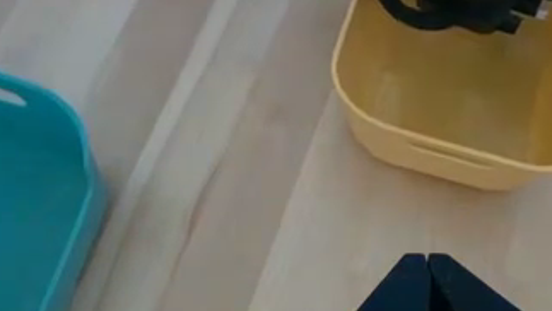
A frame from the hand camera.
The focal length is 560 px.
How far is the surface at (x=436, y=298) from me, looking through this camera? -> 8.1 cm
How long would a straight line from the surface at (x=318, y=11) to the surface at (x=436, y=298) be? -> 34.1 cm
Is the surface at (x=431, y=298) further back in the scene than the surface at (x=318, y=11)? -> No
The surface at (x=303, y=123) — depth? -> 36.9 cm
